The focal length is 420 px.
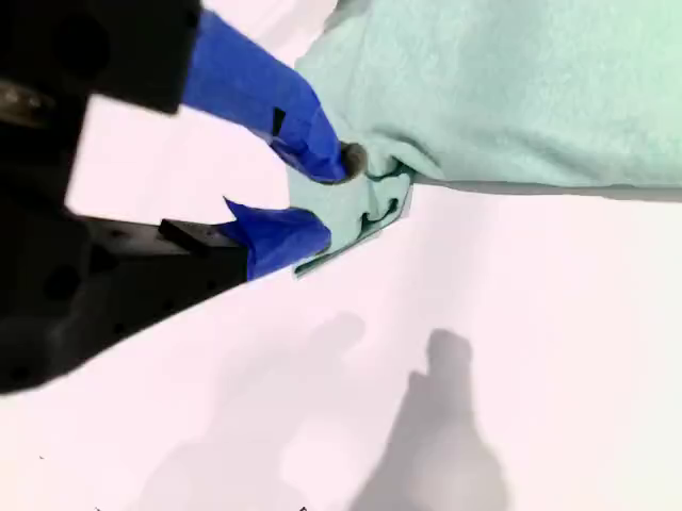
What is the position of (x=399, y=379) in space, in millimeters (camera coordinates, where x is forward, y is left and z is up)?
(132, -17, -37)

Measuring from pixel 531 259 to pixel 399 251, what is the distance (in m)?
0.045

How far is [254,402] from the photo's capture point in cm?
17.0

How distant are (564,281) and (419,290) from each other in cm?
4.3

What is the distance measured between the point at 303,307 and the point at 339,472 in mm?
62

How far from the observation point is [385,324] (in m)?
0.141

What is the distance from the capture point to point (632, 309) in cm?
9.9

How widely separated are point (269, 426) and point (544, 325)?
107mm

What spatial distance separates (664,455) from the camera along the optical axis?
0.289 ft

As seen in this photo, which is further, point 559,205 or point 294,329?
point 294,329

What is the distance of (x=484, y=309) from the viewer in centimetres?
12.1

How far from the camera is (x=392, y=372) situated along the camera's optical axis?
0.134 metres

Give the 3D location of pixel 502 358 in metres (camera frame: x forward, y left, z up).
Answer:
(0.114, -0.043, -0.026)

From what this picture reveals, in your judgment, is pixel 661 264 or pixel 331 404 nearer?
pixel 661 264

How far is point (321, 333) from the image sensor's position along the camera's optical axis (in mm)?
158

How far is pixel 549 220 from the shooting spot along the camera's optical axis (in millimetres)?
118

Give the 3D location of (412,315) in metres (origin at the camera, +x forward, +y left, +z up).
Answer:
(0.136, -0.022, -0.018)

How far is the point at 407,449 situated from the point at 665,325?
74 mm

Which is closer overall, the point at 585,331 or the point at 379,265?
the point at 585,331

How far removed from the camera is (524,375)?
0.109 m

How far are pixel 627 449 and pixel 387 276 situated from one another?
81 mm
